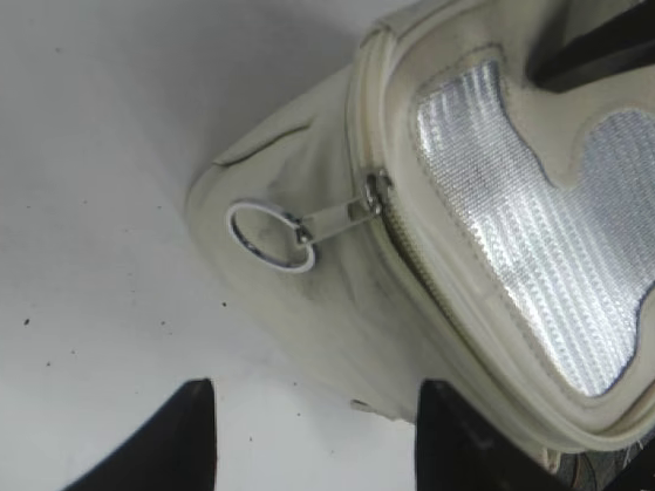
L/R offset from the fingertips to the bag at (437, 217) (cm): right 3.2
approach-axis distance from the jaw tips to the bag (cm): 4.1
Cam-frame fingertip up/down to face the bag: up
